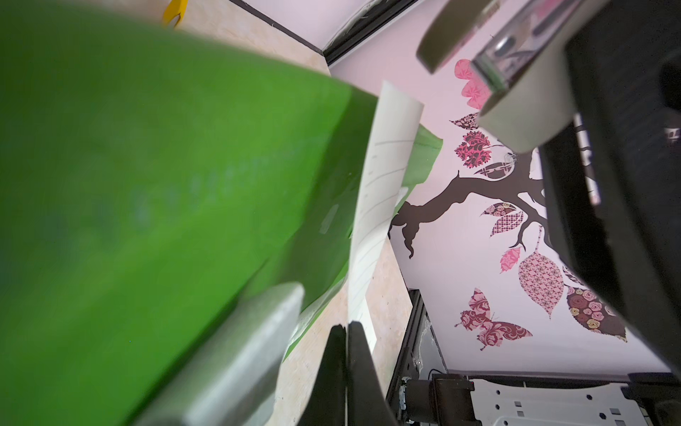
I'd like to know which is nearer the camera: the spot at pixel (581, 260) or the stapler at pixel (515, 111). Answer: the stapler at pixel (515, 111)
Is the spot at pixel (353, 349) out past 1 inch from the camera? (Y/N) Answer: Y
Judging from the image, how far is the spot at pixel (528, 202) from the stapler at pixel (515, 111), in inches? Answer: 27.6 inches
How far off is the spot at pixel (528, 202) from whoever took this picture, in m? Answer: 0.616 meters
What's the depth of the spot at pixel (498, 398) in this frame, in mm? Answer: 369 millimeters
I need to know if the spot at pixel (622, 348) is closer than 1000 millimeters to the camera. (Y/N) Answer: Y
